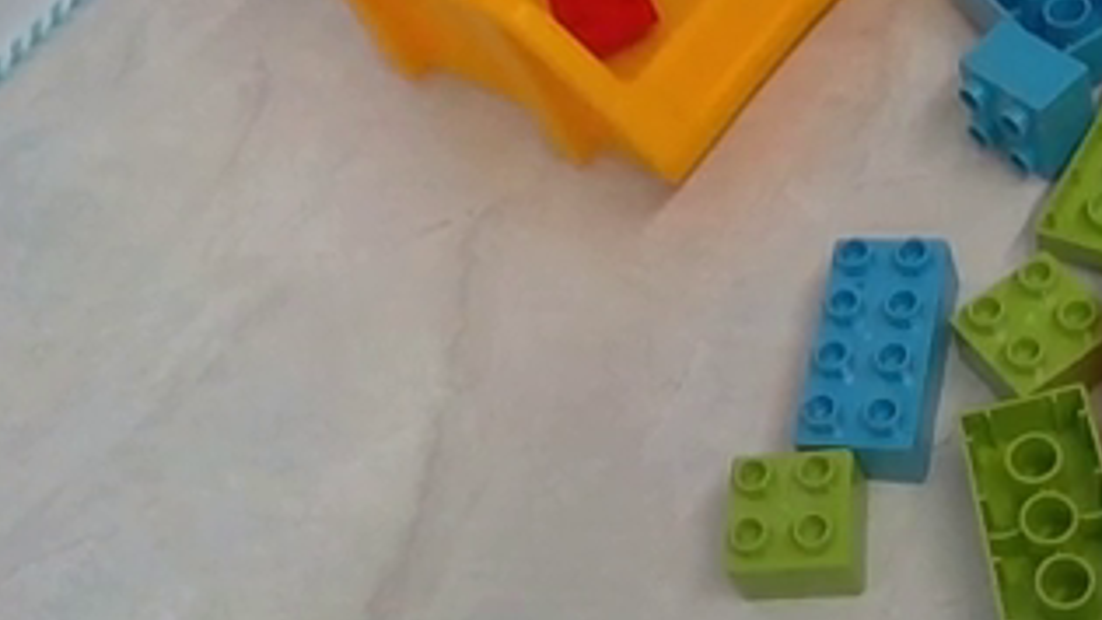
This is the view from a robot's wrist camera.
Prompt: Rotate this picture by 180°. Which side is the lime green lego located at [1065, 569] on relative to the lime-green square brick located at [792, 502], right or left?
Response: Left.

Prompt: Scanning the photo from its left edge to its right, does the centre come before or after the small blue lego located at [893, 288]?
Response: Before.

Prompt: Would it be wrong to deny that the lime-green square brick located at [792, 502] is to the right of the lime green lego located at [1065, 569], from the camera's perspective?
Response: No.

